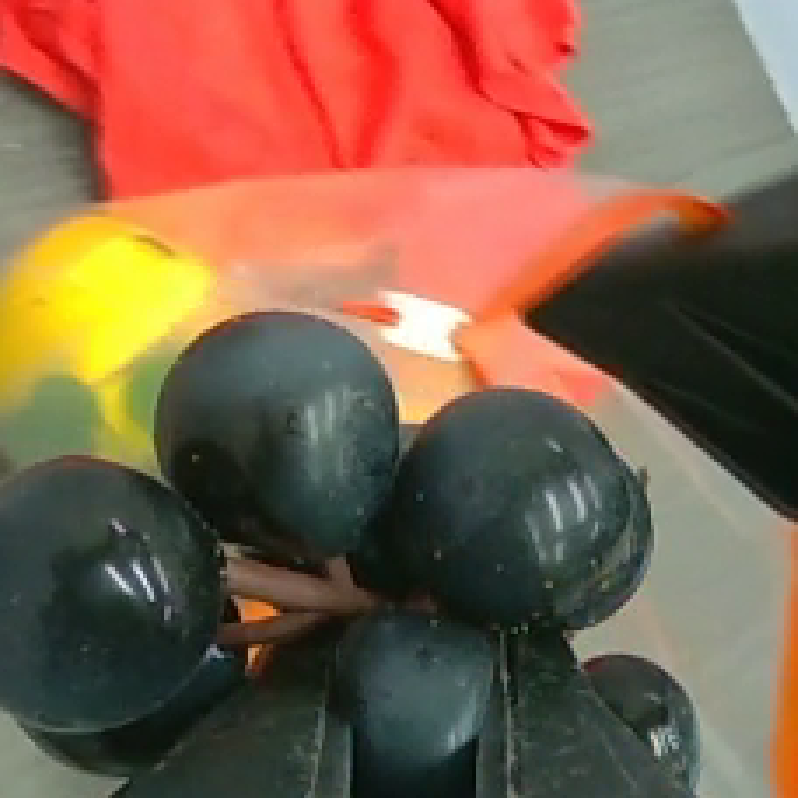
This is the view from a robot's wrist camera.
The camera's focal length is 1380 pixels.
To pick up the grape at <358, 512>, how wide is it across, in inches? 0.8 in
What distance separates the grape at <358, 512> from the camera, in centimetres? 11.3 cm
